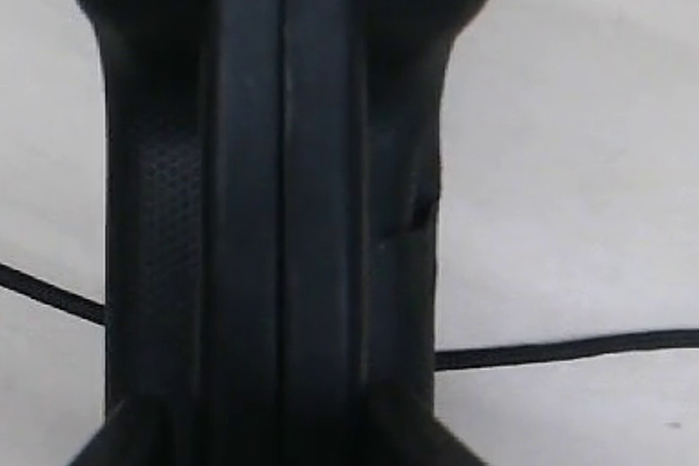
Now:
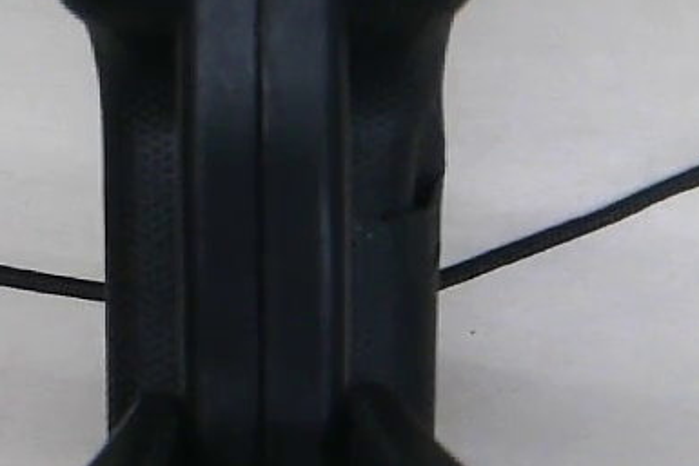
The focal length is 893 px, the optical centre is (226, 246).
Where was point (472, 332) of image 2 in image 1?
hidden
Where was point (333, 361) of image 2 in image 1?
moved
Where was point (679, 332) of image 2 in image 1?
out of view
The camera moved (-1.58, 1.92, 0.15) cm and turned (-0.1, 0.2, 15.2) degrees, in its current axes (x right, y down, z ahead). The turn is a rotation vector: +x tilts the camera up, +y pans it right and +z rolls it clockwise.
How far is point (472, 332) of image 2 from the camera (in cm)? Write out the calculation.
In image 1: hidden, so can't triangulate
Depth by eye: about 31.2 cm
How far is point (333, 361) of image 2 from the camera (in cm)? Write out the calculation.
In image 1: it moved, so can't triangulate
Depth by eye: about 11.0 cm
